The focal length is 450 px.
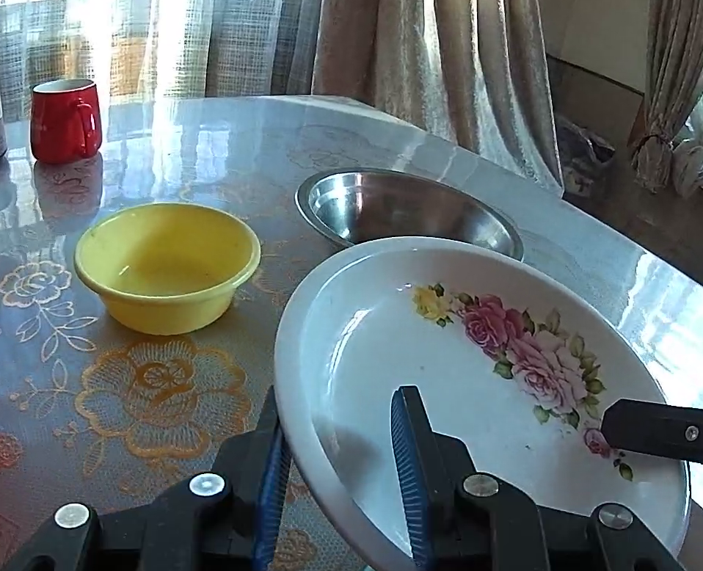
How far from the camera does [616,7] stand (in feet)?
5.65

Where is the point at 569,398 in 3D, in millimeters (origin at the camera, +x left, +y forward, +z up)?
(-89, 164, -46)

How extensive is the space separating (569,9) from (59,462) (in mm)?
2723

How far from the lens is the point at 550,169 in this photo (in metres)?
1.57

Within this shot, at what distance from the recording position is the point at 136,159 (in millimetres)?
462

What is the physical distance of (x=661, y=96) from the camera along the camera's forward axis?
1.59 meters

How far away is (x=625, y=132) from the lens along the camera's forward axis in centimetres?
192.2

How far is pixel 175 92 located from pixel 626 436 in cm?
108.8

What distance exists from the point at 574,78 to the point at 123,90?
2231mm

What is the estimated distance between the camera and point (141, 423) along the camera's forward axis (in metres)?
0.20

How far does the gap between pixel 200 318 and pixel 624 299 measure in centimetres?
40.9

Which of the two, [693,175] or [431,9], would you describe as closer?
[431,9]

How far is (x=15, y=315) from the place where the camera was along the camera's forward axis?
23.2cm

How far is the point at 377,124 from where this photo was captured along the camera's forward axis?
774mm

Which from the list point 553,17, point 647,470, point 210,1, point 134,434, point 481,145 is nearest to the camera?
point 647,470

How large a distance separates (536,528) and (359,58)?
3.778 ft

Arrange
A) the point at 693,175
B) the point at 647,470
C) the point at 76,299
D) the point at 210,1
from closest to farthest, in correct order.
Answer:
1. the point at 647,470
2. the point at 76,299
3. the point at 210,1
4. the point at 693,175

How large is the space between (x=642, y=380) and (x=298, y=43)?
112.6 centimetres

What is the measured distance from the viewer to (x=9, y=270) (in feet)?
0.86

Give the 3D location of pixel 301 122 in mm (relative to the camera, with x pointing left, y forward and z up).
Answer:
(80, 690, 262)

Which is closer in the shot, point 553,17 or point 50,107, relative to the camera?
point 50,107

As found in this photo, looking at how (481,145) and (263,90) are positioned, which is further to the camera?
(481,145)

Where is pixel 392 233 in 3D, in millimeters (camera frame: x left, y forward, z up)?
(-35, 378, 44)
